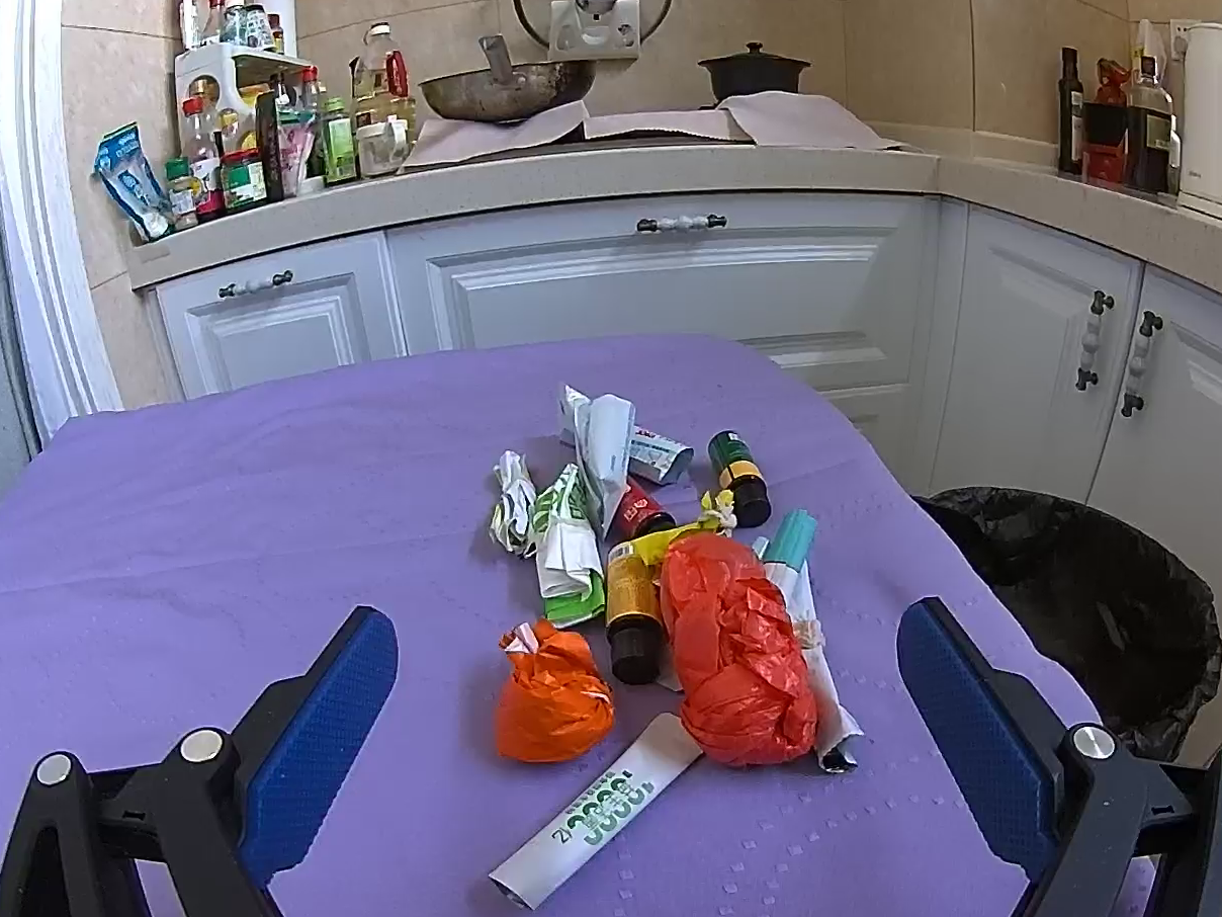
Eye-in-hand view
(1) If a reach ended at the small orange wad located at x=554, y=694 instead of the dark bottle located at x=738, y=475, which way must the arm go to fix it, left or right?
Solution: Right
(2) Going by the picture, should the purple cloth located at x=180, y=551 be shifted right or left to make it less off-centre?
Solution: Right
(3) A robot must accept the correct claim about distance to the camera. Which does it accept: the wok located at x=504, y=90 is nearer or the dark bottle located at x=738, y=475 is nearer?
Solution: The dark bottle is nearer
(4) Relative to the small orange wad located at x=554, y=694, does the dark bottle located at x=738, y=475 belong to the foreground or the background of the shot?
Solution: The background
